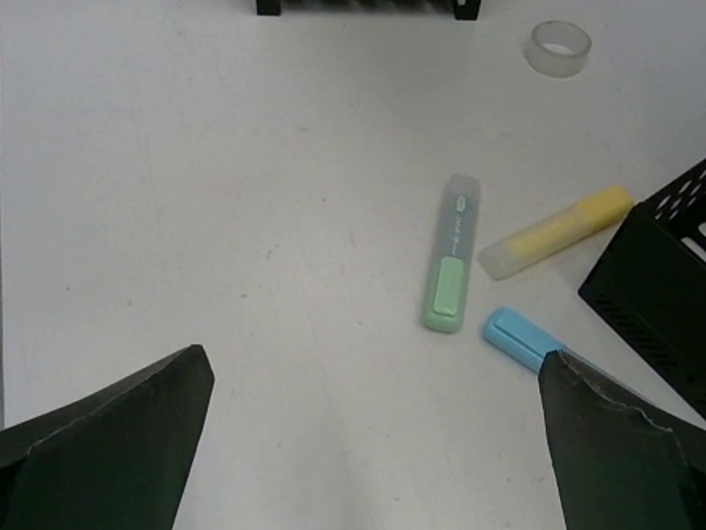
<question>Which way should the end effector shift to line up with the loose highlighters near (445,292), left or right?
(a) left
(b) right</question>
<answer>b</answer>
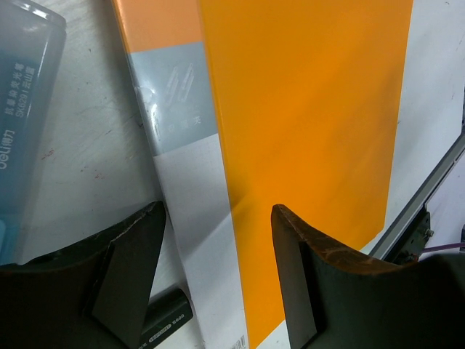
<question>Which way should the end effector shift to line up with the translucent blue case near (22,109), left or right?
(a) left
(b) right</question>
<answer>a</answer>
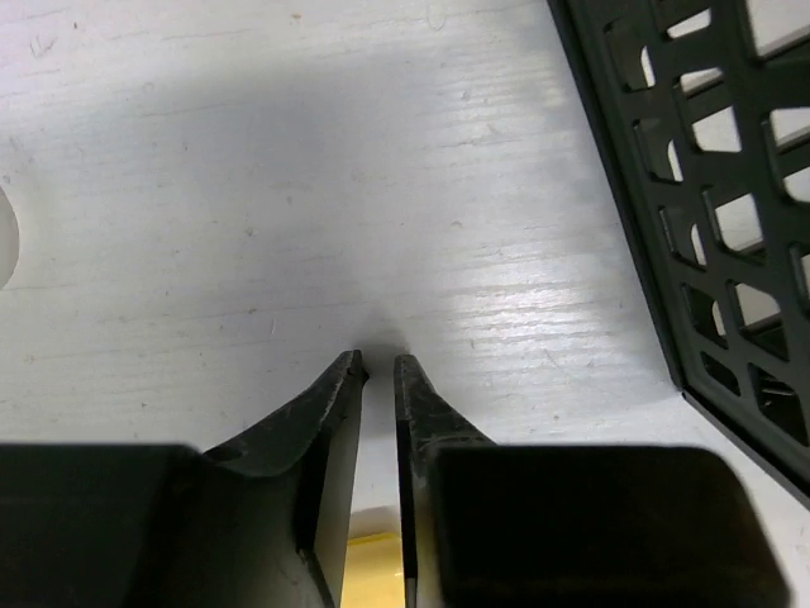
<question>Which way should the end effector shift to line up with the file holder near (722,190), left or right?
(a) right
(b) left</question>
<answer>a</answer>
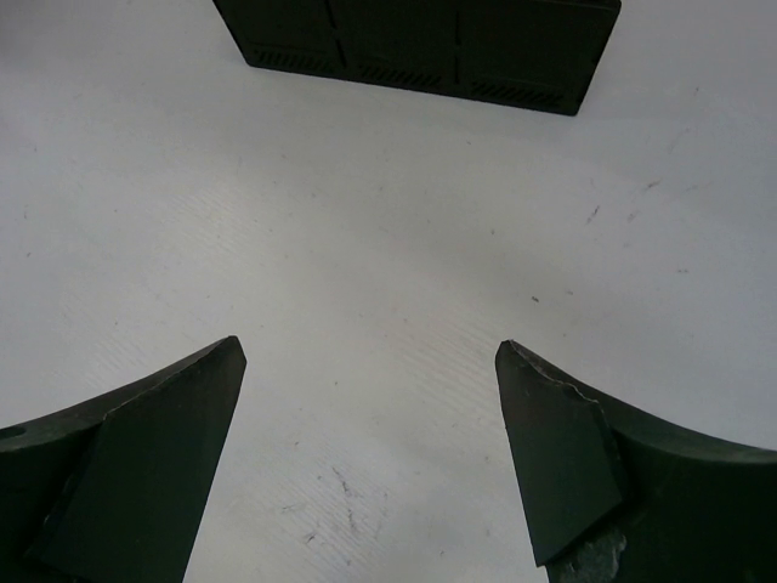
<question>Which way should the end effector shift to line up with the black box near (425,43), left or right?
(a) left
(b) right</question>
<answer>b</answer>
